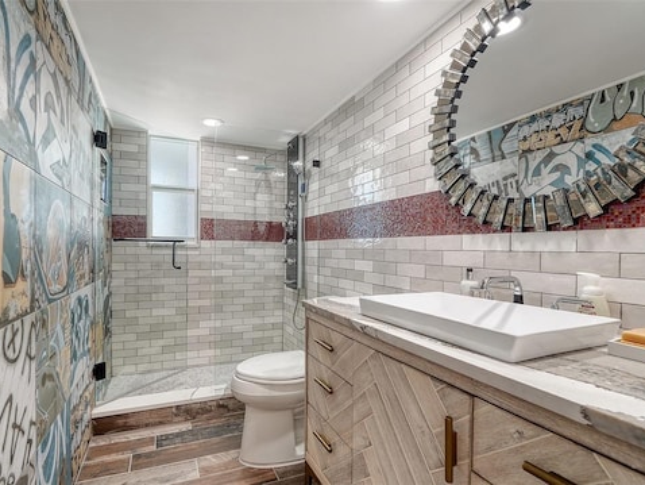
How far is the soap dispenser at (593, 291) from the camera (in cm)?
102.9
